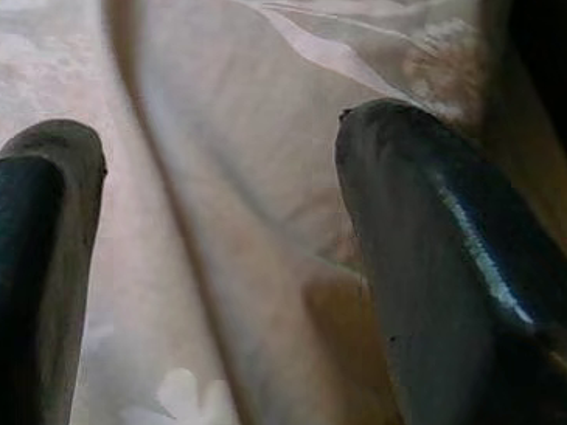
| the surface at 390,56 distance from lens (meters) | 0.311 |
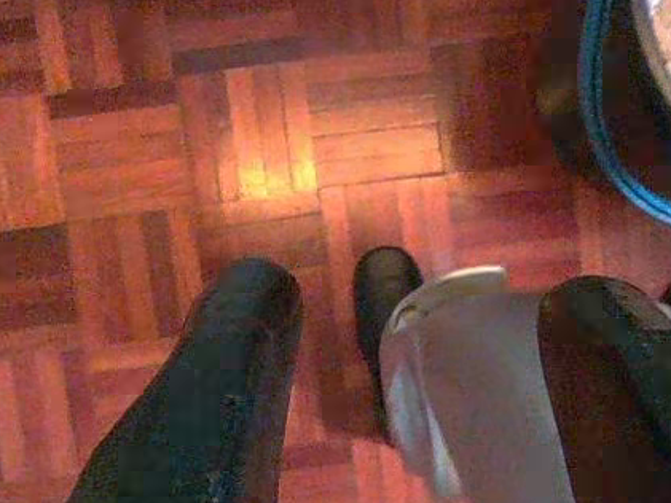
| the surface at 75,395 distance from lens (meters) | 0.663 |
